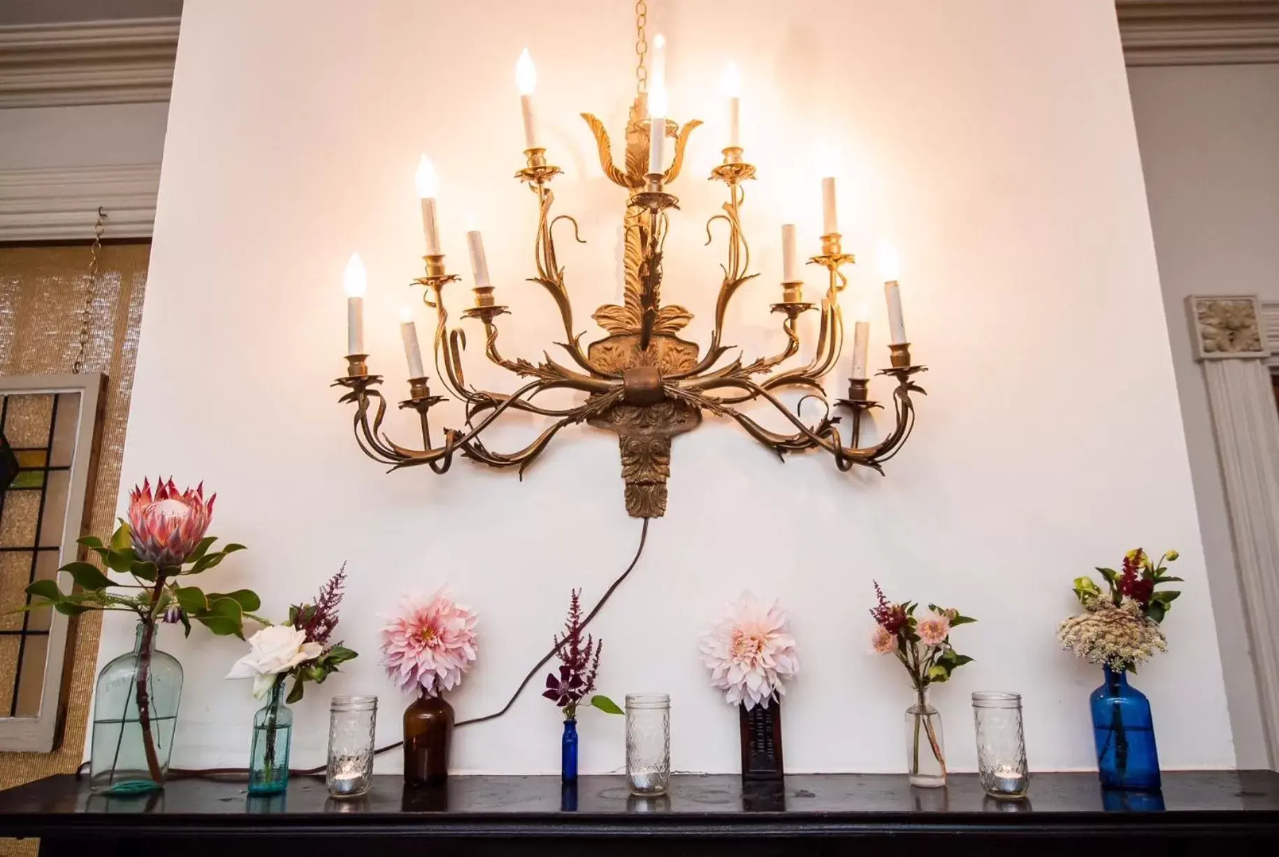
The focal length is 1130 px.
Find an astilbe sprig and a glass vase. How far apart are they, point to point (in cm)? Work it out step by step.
Astilbe sprig: pixel (577, 665), depth ≈ 134.2 cm
Glass vase: pixel (135, 718), depth ≈ 136.7 cm
Offset in the image plane ≈ 54.3 cm
Depth offset = 136.7 - 134.2 = 2.5 cm
Total distance = sqrt(offset in the image plane^2 + depth offset^2) = sqrt(54.3^2 + 2.5^2) = 54.4 cm
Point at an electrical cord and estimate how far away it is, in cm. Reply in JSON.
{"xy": [456, 725], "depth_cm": 142.9}
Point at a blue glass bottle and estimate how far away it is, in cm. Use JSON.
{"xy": [1124, 736], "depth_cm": 132.4}
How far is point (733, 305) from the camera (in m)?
1.558
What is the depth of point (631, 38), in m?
1.661
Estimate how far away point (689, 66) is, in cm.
164.8
